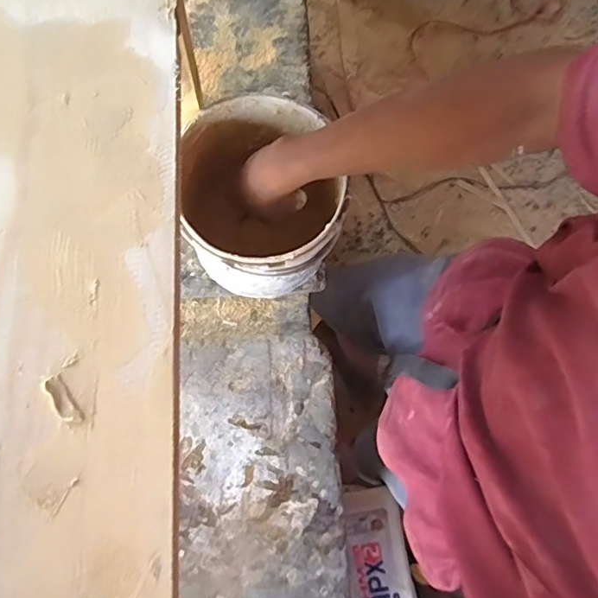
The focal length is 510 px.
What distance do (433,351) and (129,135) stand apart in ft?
1.50

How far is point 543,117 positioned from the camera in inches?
13.56

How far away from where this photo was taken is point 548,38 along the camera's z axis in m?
1.64

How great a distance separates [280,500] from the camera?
61.7 cm

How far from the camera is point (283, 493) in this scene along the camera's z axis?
61.9 centimetres

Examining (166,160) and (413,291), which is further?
(413,291)

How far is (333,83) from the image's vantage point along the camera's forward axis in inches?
53.06

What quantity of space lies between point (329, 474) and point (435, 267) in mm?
290

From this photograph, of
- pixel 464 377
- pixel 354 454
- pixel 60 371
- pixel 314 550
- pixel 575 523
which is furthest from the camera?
pixel 354 454

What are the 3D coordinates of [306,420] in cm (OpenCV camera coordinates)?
(0.8, 14.6, 63.6)

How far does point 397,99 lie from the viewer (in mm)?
384

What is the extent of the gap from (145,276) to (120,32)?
11.0 centimetres

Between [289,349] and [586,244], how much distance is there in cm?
36.7

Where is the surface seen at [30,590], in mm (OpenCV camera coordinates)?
(-90, 96, 173)

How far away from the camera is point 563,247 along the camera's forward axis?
0.41 metres

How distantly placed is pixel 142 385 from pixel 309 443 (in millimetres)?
470

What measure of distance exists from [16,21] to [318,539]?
586 mm

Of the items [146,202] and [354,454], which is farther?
[354,454]

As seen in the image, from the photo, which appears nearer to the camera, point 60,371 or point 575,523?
point 60,371

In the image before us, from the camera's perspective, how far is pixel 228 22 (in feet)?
2.33

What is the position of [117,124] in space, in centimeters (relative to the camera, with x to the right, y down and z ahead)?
(-7.6, -7.3, 20.1)

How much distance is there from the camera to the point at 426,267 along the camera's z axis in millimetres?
675

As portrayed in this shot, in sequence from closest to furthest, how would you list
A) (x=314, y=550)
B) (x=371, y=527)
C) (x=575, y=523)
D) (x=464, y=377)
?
(x=575, y=523) < (x=464, y=377) < (x=314, y=550) < (x=371, y=527)
